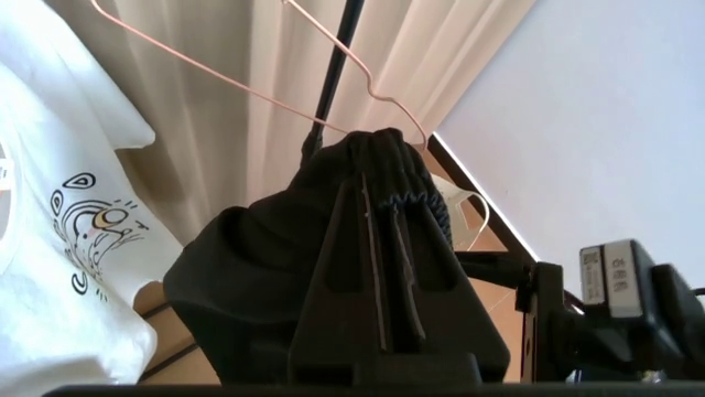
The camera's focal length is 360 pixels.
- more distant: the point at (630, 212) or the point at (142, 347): the point at (630, 212)
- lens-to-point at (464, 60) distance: 49.9 inches
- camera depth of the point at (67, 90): 16.7 inches
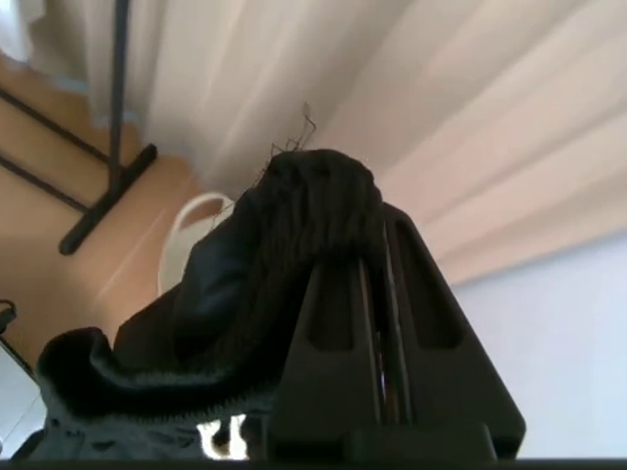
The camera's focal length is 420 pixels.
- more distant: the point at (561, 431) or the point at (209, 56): the point at (209, 56)
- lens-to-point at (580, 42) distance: 22.9 inches
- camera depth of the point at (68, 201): 46.3 inches
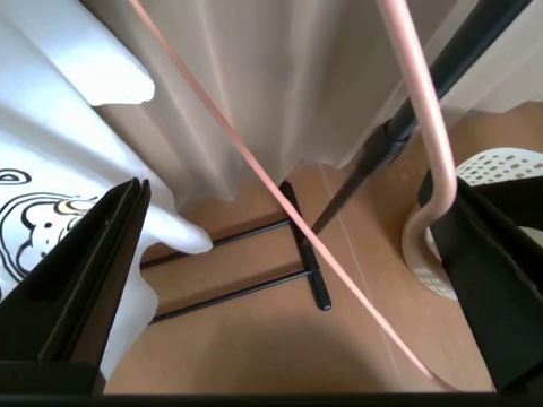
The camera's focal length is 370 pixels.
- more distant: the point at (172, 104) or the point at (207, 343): the point at (207, 343)
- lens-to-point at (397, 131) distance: 12.5 inches
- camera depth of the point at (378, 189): 46.9 inches
